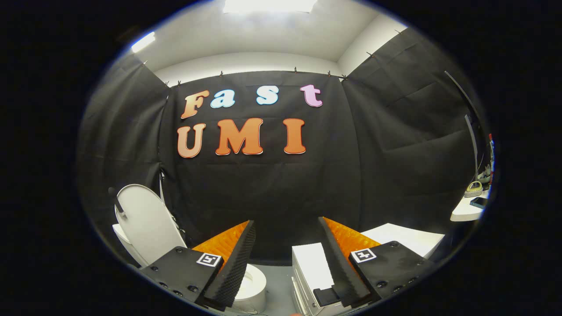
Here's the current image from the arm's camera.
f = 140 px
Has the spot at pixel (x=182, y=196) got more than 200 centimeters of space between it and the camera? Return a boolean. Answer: false
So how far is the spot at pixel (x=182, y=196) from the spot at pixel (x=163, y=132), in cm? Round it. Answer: approximately 80 centimeters
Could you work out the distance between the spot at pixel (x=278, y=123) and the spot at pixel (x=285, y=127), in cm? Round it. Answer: approximately 7 centimeters
